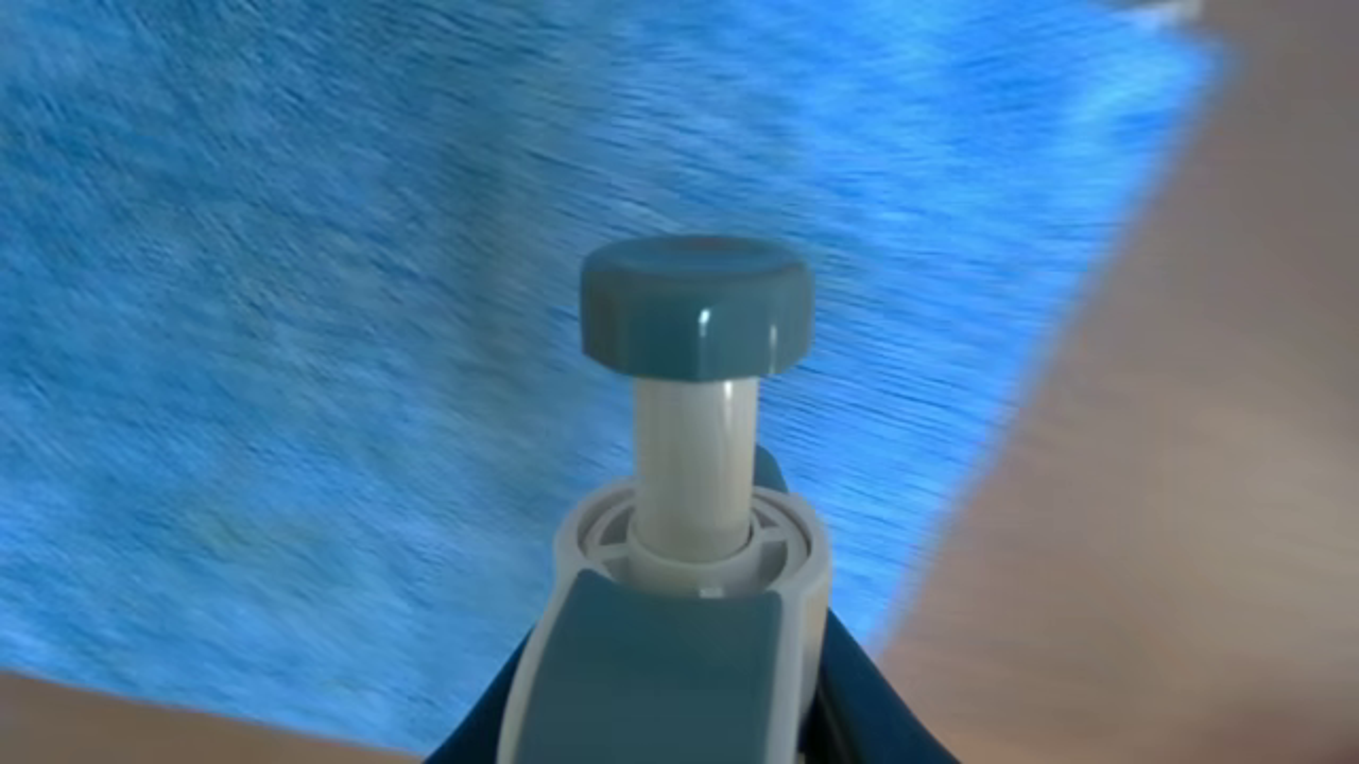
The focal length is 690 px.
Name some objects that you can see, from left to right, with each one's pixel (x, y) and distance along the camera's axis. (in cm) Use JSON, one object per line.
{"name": "blue towel", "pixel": [302, 412], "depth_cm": 20.5}
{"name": "white plastic object", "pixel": [695, 442], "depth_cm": 7.6}

